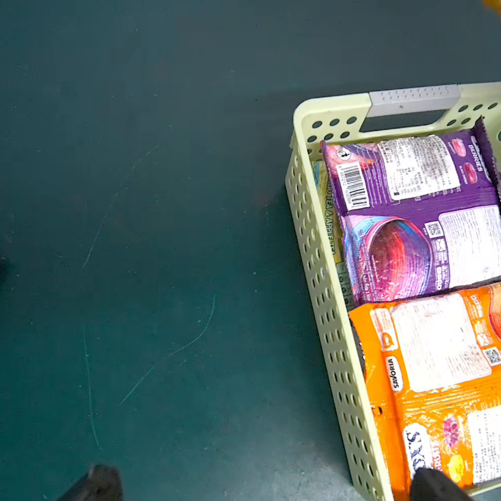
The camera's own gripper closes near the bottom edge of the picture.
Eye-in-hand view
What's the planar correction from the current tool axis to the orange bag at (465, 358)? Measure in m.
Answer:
0.146 m right / 0.063 m down
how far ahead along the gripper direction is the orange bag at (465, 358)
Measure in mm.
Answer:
140 mm
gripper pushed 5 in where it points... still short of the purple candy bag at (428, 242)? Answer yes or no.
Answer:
Yes
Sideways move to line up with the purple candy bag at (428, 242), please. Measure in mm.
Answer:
123 mm right
